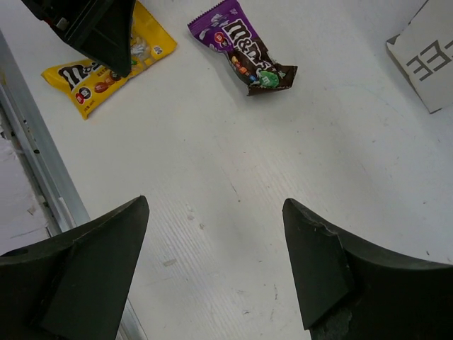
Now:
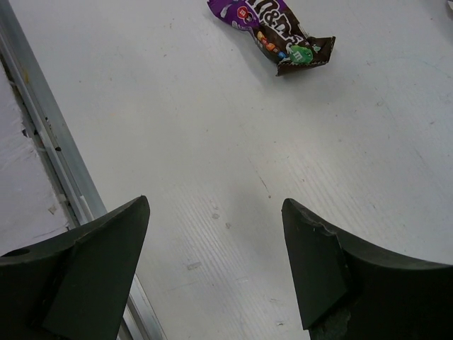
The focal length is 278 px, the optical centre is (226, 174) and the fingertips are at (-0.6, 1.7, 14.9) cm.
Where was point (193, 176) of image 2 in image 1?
[171, 181]
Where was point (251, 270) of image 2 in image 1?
[221, 265]
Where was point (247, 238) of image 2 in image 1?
[218, 237]
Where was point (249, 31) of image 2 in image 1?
[224, 54]
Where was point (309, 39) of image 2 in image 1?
[276, 65]
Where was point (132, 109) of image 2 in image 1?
[113, 117]
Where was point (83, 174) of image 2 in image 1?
[63, 176]
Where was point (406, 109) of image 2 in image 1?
[354, 129]
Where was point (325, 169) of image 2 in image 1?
[287, 177]
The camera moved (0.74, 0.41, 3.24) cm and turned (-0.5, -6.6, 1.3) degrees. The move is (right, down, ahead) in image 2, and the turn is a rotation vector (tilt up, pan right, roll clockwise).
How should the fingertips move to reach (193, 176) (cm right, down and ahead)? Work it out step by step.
Same point in image 1: (171, 181)
Lens distortion: small, but the shift is too small to rely on once the turn is undone
Depth by eye: about 27.6 cm
Right of the camera = (x - centre x) * depth / focal length = (193 - 226) * 27.6 / 278 = -3.3 cm
Down from the camera = (y - centre y) * depth / focal length = (176 - 174) * 27.6 / 278 = 0.2 cm
From the fingertips = (right, down, depth) - fingertips = (-3.3, 0.2, 27.6) - (-0.6, 1.7, 14.9) = (-2.7, -1.5, 12.7) cm
Between the fingers? no
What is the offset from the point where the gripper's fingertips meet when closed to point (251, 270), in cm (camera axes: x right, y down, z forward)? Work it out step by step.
Same point in image 1: (221, 265)
Lens distortion: small
With the camera's turn undone = (221, 265) rotated by (0.5, 6.6, -1.3) degrees = (255, 262)
Shift in y = 262 - 270 = -8 px, too small to triangulate
Depth by eye: about 25.8 cm
Right of the camera = (x - centre x) * depth / focal length = (251 - 226) * 25.8 / 278 = 2.3 cm
Down from the camera = (y - centre y) * depth / focal length = (270 - 174) * 25.8 / 278 = 8.9 cm
From the fingertips = (right, down, depth) - fingertips = (2.3, 8.9, 25.8) - (-0.6, 1.7, 14.9) = (2.9, 7.2, 10.9) cm
Between the fingers? no
